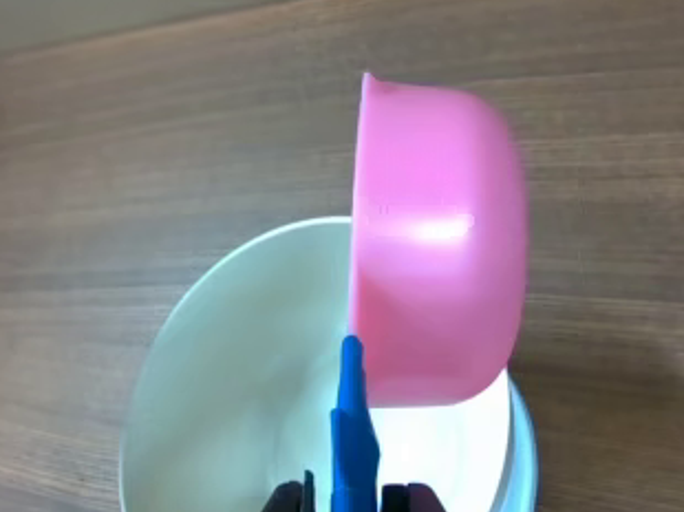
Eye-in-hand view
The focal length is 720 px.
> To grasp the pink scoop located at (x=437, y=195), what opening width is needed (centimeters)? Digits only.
3.2
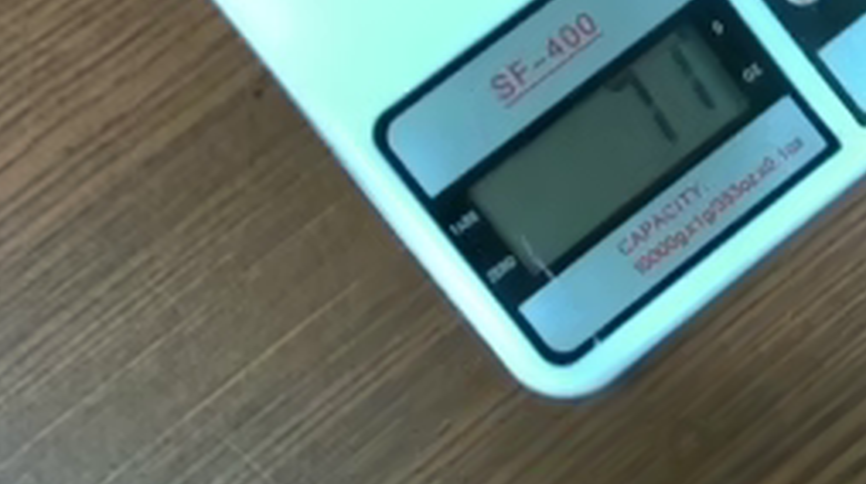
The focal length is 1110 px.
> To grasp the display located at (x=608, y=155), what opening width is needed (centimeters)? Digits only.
2.1
